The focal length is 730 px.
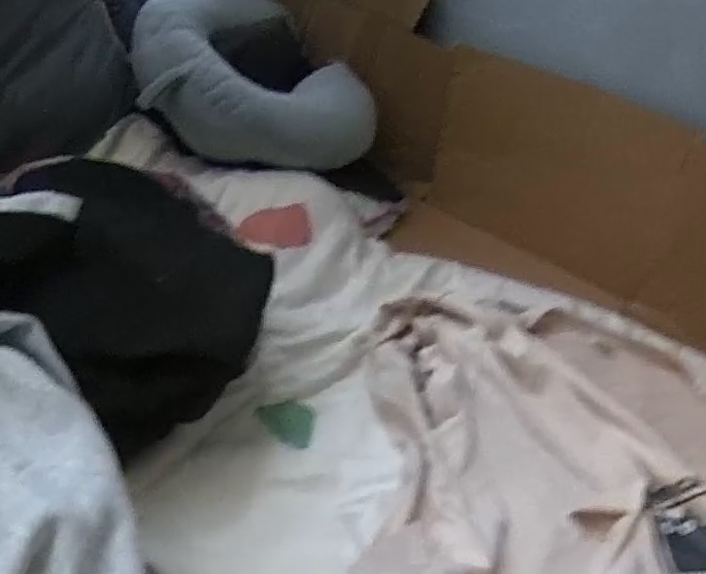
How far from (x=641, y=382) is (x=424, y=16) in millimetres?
530

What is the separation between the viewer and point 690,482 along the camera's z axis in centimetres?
53.7

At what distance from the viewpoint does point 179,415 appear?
48.1 centimetres

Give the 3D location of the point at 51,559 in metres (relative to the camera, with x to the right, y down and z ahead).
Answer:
(-0.154, 0.132, 0.318)

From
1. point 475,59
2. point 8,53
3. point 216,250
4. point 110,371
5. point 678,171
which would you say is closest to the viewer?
point 110,371

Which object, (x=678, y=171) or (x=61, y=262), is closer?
(x=61, y=262)

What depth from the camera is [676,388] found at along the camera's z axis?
2.122 feet

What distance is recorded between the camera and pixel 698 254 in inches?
29.30

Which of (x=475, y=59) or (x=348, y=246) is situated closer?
(x=348, y=246)

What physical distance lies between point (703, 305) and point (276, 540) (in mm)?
571

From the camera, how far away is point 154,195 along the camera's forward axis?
1.889 ft

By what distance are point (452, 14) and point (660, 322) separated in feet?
1.497

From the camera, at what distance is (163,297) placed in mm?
469

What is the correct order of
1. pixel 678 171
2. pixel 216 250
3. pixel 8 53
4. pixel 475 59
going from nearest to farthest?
pixel 216 250, pixel 8 53, pixel 678 171, pixel 475 59

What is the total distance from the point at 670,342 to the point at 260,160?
1.564 feet

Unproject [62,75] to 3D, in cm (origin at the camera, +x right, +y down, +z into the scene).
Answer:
(-29.3, -22.9, 67.2)

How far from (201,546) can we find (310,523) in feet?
0.251

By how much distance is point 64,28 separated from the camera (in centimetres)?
67.9

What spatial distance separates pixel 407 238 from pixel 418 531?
0.457 metres

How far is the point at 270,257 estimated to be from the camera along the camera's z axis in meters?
0.531

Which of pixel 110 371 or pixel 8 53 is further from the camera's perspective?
pixel 8 53

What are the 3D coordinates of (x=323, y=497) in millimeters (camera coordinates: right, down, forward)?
(-21, 148, 485)

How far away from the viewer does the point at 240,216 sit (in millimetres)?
694
